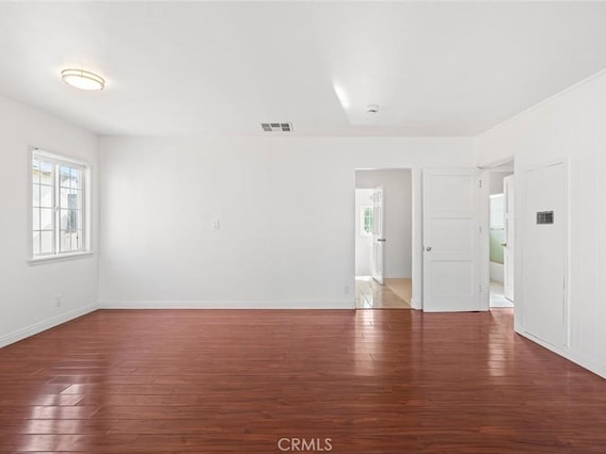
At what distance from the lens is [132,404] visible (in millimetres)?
2472

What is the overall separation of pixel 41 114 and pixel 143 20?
2794mm

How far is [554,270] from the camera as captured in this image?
366 cm

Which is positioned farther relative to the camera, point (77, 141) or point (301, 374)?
point (77, 141)

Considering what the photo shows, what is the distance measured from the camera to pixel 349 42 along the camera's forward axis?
254 centimetres

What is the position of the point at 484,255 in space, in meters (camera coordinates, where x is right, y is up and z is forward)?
(2.71, -0.42, 5.28)

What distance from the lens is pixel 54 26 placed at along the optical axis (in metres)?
2.26

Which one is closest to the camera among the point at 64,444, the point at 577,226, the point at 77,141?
the point at 64,444

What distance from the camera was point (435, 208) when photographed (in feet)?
17.2

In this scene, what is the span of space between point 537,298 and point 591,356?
0.84 m

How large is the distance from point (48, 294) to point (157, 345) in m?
1.78

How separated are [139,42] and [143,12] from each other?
15.4 inches

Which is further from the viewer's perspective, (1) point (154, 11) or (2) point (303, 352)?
(2) point (303, 352)

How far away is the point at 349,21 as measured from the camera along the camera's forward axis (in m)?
2.29

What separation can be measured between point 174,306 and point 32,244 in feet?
6.79

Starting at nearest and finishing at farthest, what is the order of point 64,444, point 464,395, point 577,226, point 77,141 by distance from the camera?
point 64,444
point 464,395
point 577,226
point 77,141

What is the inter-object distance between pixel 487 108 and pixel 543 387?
2.91 metres

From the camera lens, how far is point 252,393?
8.71 feet

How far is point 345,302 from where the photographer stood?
538cm

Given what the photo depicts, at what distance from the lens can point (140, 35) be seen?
241 centimetres

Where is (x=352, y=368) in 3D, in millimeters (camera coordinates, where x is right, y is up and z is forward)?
(442, -1274, 3142)

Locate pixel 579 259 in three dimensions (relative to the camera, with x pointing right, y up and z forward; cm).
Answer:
(257, -30, 333)
